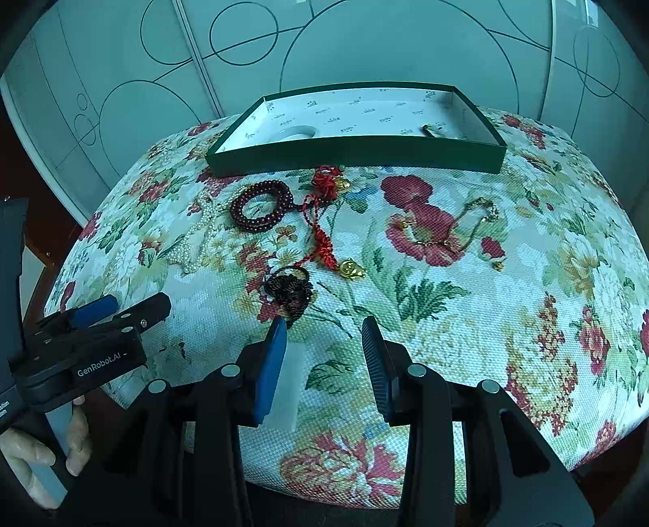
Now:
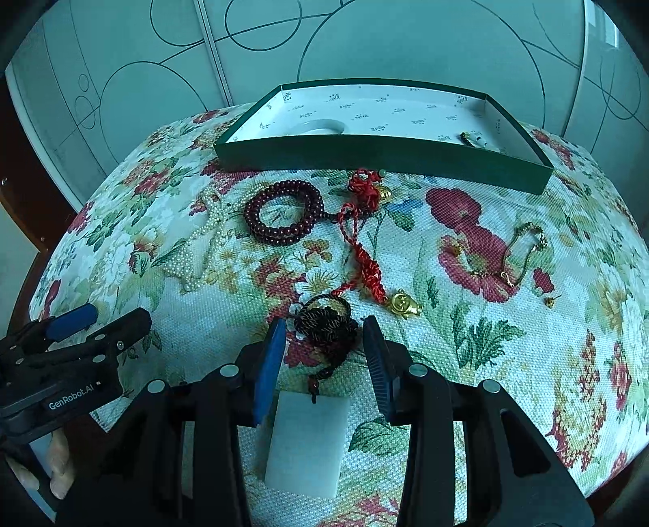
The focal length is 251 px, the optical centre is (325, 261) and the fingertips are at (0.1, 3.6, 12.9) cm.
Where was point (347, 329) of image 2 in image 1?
[304, 290]
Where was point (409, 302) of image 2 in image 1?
[355, 267]
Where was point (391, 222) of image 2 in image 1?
[348, 207]
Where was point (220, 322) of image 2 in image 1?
[211, 294]
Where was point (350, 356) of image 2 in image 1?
[307, 311]
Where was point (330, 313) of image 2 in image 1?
[292, 278]
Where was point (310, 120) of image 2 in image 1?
[288, 127]
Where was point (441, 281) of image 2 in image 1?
[387, 251]
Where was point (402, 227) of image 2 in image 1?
[356, 210]
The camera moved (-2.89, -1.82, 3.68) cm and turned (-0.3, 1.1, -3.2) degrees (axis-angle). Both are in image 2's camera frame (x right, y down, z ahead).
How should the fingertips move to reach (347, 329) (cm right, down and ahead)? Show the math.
In image 1: (304, 290)
Lens distortion: small
With the camera's turn undone = (304, 290) rotated by (0.3, -1.1, 3.2) degrees = (298, 287)
Shift in x = 298 - 347 = -49 px
Pixels from centre = 298 - 325 = -27 px
Depth = (focal length × move right - pixels from centre × move ahead) / shift = (251 × (-2.89) - (-27) × 3.68) / (-49) = (-725.39 - (-99.36)) / (-49) = -626.03 / (-49) = 12.8 cm
Right of the camera ≈ 1.2 cm
Down from the camera ≈ 3.6 cm
Offset = (right, down, depth) - fingertips = (1.2, 3.6, 12.8) - (0.1, 3.6, 12.9) = (1.1, 0.0, -0.1) cm
If I closed now, would that point be between the fingertips? yes
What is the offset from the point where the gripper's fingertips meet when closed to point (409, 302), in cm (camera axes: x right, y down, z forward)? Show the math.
In image 1: (355, 267)
Lens distortion: too large to triangulate
Estimated depth ≈ 12.7 cm
Right of the camera ≈ 4.5 cm
Down from the camera ≈ 2.2 cm
Offset = (right, down, depth) - fingertips = (4.5, 2.2, 12.7) - (0.1, 3.6, 12.9) = (4.4, -1.4, -0.2) cm
If I closed now, would that point be between the fingertips? maybe
